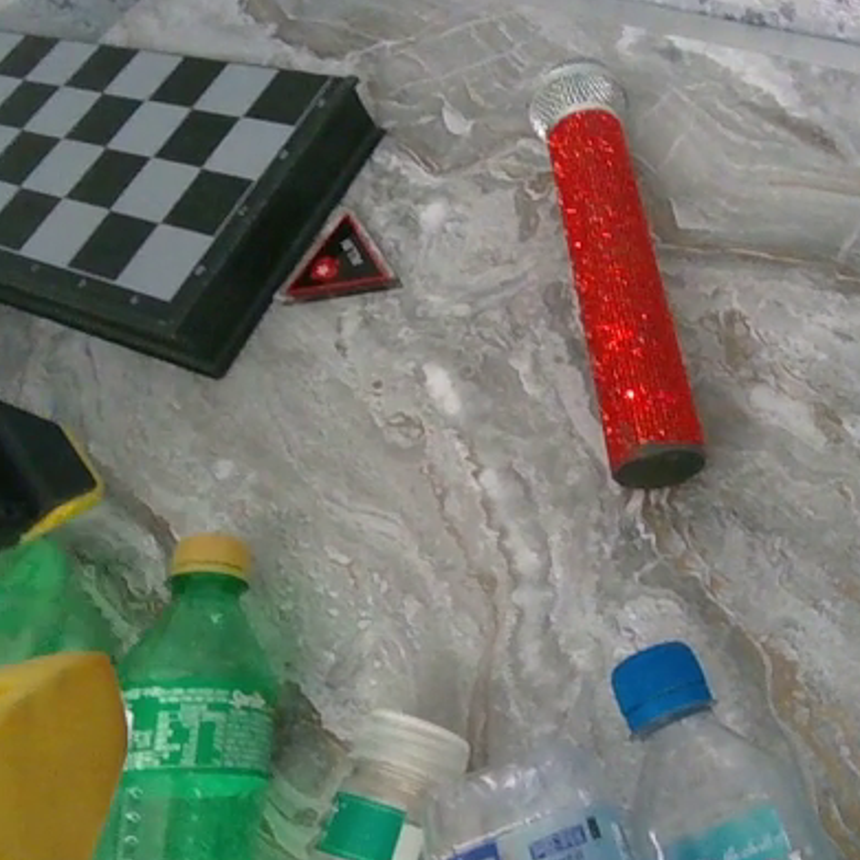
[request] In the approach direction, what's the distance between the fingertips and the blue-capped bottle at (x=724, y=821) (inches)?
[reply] Around 3.8 in forward.
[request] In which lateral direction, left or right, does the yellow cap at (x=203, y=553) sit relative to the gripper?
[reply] Left, as far as I can tell.
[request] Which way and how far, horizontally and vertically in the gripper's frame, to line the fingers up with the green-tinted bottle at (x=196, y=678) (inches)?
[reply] Go 4.7 in to the left and 6.2 in down.
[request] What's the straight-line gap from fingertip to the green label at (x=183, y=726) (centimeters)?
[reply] About 25.0 cm straight-line.
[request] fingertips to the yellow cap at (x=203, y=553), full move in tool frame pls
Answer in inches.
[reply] In the gripper's own frame, the offset from the fingertips to the yellow cap at (x=203, y=553) is 5.2 in to the left, 5.6 in down and 8.2 in forward.
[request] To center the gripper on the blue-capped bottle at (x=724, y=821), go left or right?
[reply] Right, as far as I can tell.
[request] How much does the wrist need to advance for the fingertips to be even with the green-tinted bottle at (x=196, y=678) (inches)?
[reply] Around 6.2 in to go.
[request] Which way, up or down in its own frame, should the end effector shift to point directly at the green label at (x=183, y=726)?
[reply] To aim directly at the green label at (x=183, y=726), the end effector must shift, in its own frame, down.
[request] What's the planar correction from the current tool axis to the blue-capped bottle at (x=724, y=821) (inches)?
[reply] To center the blue-capped bottle at (x=724, y=821) on the tool axis, the gripper moves 2.1 in to the right and 5.9 in down.
